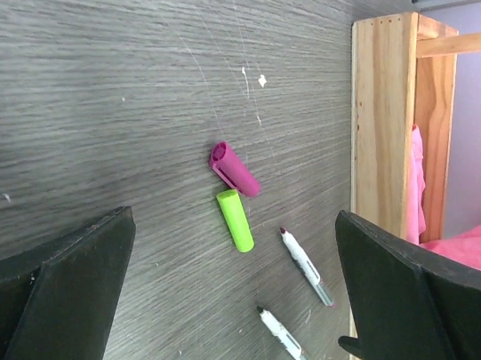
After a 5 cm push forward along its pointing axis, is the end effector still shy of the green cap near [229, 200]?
no
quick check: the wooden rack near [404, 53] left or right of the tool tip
right
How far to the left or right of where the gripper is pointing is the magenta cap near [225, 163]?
0.5 cm to the left
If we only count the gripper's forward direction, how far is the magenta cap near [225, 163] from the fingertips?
~4.0 cm
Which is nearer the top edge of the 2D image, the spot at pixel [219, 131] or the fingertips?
the spot at pixel [219, 131]
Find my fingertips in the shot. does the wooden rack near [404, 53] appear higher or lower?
higher
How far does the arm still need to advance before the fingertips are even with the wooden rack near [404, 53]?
~18.4 cm
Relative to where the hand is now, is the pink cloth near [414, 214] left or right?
right
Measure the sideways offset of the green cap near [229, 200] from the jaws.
0.3 cm to the left
